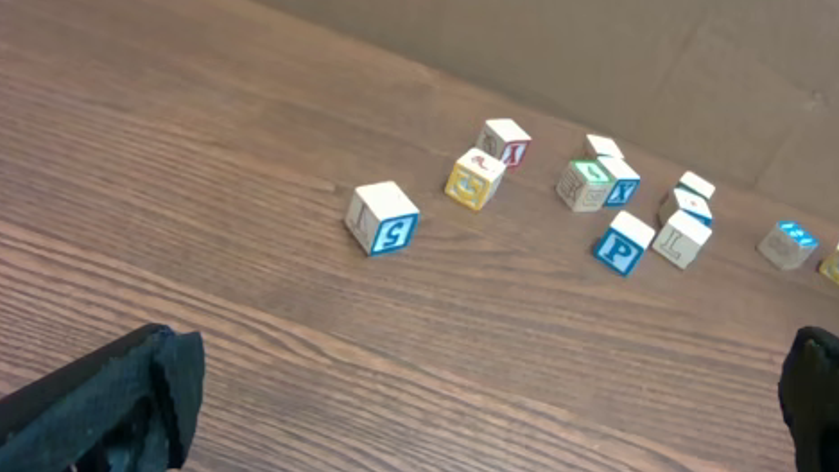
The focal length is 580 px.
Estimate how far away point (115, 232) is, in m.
0.301
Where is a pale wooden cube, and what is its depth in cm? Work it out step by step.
Pixel: (382, 218)
Opposite edges: (357, 187), (404, 246)
Size in the image = √((404 - 357)² + (246 - 187)²) = 75 px
Real size ≈ 4.6 cm
Distance from the camera = focal length × real size / size in the image = 580 × 4.6 / 75 = 35.6 cm
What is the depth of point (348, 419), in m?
0.262
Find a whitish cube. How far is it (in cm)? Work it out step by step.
Pixel: (787, 244)
Opposite edges: (773, 261), (804, 229)
Size in the image = √((804 - 773)² + (261 - 229)²) = 45 px
Real size ≈ 3.9 cm
Distance from the camera = focal length × real size / size in the image = 580 × 3.9 / 45 = 50.3 cm
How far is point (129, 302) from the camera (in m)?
0.271
